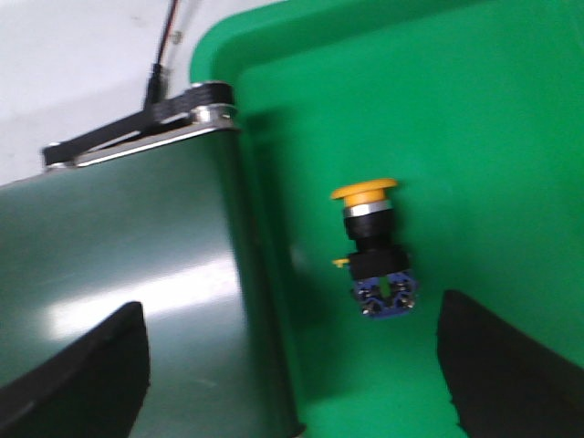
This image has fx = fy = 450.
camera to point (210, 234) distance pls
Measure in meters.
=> 0.221
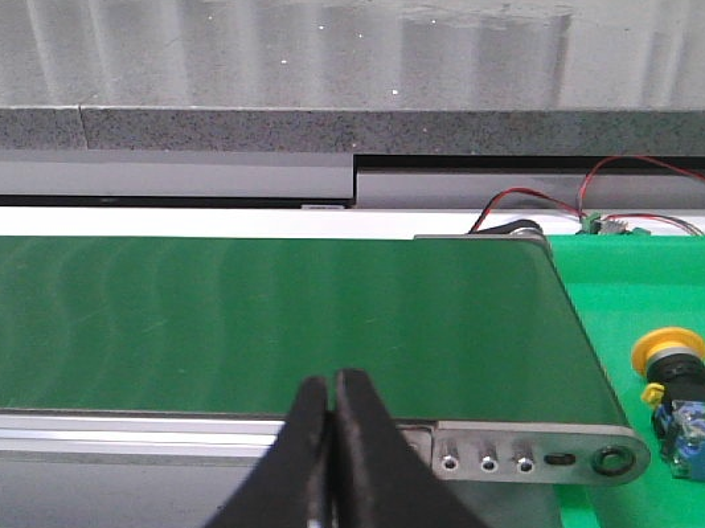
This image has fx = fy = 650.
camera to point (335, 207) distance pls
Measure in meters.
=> 0.590
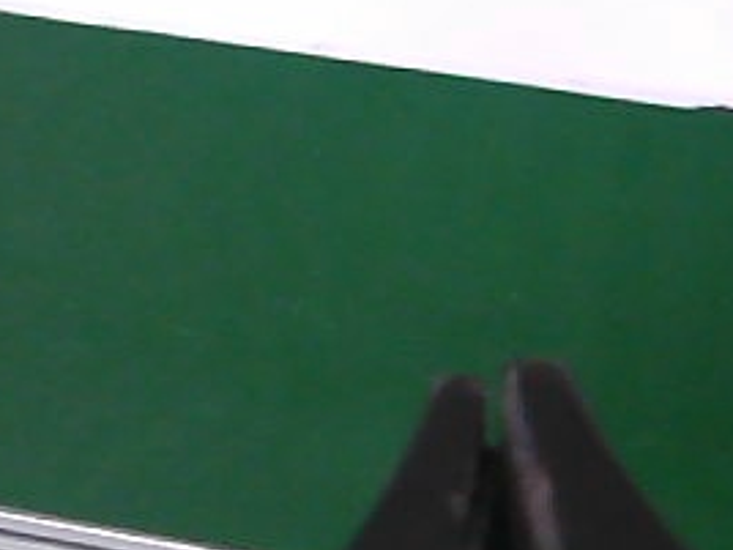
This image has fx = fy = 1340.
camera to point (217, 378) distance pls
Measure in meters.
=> 0.330
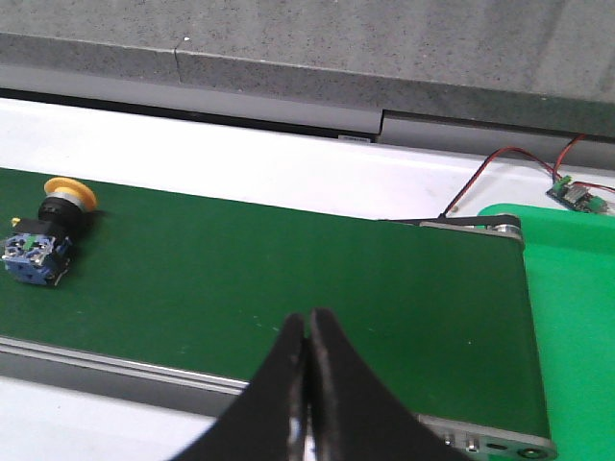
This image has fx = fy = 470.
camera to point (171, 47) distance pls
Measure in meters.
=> 0.509
